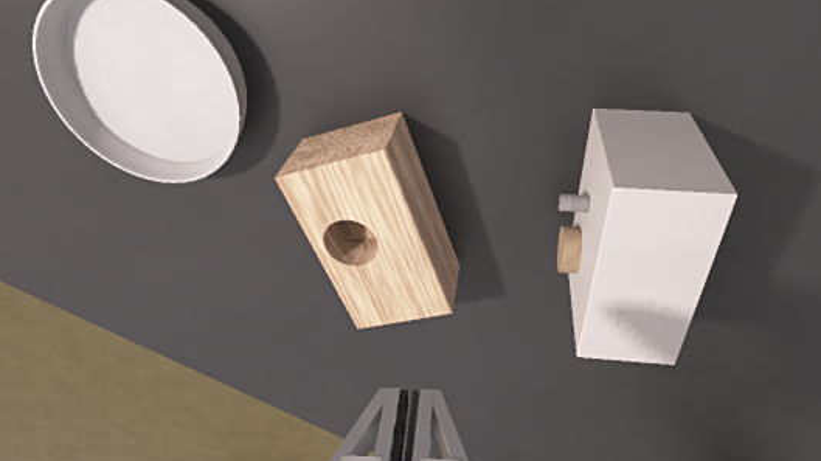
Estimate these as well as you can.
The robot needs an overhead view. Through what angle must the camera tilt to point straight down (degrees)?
35 deg

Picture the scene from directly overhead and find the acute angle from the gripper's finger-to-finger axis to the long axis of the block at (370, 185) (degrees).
72 deg

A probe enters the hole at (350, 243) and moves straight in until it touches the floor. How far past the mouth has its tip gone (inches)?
0.8 inches

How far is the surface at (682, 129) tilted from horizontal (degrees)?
90 deg

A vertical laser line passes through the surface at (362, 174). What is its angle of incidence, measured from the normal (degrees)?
0 deg

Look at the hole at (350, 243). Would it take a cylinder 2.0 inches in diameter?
no

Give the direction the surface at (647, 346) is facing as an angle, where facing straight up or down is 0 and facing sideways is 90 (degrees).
0 deg

